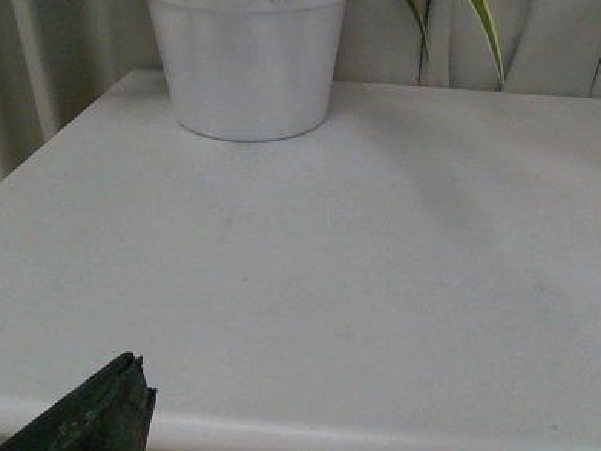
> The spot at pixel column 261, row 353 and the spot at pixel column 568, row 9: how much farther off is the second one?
approximately 11.2 inches
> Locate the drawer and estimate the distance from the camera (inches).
I can't find the drawer in this picture.
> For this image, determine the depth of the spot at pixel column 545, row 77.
approximately 25.4 inches
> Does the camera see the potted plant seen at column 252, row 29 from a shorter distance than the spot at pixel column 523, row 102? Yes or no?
yes
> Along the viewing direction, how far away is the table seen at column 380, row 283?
approximately 14.5 inches
